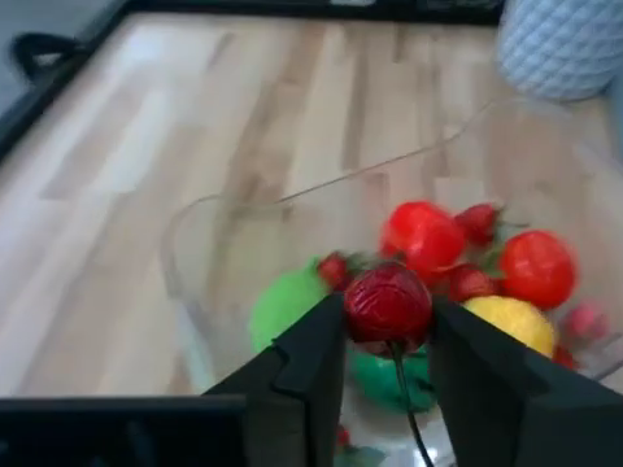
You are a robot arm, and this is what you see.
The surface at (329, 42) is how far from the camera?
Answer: Approximately 524 millimetres
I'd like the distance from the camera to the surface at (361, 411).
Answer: Approximately 252 millimetres
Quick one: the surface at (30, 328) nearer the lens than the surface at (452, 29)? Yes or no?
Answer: Yes
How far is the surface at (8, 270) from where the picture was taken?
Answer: Approximately 344 millimetres
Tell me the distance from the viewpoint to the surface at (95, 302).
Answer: Approximately 320 millimetres
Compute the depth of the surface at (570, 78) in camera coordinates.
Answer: Approximately 402 millimetres
